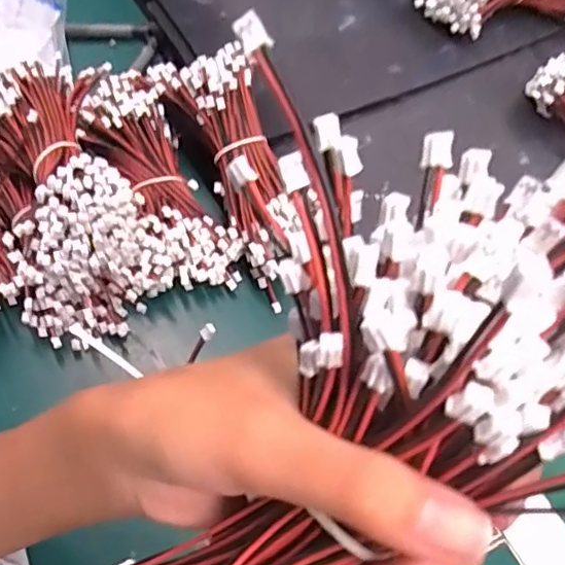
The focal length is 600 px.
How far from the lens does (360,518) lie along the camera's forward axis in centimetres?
12.9

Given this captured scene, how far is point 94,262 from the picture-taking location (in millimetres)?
382

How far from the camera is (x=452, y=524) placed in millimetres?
125

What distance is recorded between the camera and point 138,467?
0.557 feet

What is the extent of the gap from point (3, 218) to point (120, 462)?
0.303 meters

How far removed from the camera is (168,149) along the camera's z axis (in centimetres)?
45.9

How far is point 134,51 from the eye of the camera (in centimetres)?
54.2

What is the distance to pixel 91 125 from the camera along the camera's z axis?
445 mm

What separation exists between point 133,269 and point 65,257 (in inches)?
1.93

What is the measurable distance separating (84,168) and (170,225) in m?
0.069

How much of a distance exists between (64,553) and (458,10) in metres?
0.528

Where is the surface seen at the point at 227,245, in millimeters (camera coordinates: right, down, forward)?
(-41, -25, 438)

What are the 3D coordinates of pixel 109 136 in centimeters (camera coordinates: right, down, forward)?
(-12.8, -10.5, 44.6)

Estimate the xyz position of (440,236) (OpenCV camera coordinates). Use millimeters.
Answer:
(32, -9, 133)

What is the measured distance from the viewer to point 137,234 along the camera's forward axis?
15.95 inches

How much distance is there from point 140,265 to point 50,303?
66 mm

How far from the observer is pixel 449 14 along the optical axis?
0.572m
